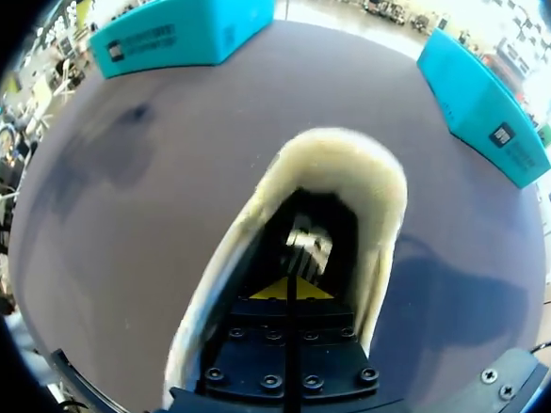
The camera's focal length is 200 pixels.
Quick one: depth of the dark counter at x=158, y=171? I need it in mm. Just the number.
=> 179
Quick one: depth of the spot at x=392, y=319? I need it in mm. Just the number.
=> 134
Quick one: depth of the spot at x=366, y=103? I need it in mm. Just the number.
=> 226
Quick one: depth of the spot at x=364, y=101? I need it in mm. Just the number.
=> 228
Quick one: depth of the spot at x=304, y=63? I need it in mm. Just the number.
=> 258
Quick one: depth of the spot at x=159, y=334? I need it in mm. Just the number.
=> 125
